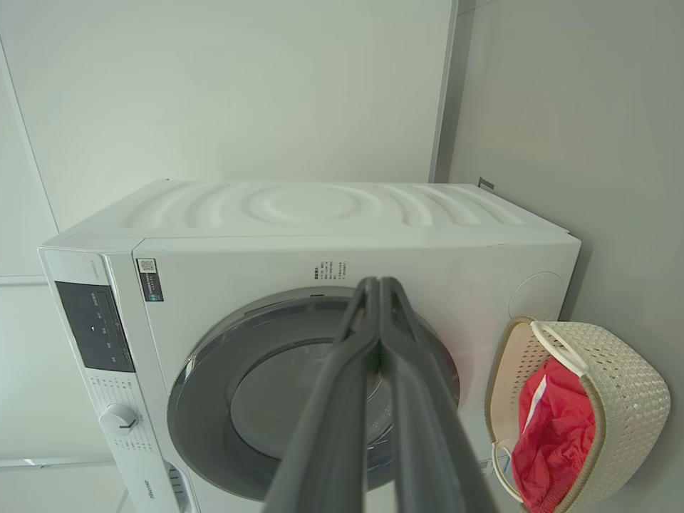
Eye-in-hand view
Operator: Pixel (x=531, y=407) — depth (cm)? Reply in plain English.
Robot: Approximately 49.5 centimeters.
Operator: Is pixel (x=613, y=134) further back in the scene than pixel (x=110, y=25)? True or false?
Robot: false
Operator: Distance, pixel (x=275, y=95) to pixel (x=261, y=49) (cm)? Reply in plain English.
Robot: About 10.0 centimeters.
